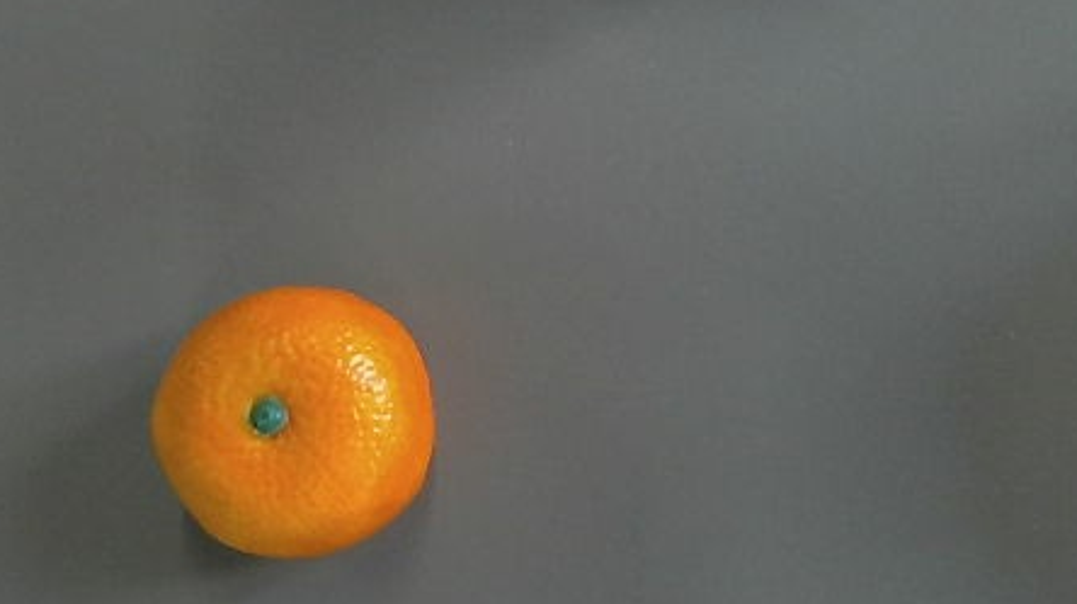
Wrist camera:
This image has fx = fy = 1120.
Query: What is the distance between the camera and the orange at (294, 401)? In millimeters, please.
Result: 278 mm
Query: i wonder if the orange at (294, 401) is wider than 100 mm
(yes/no)
Result: no
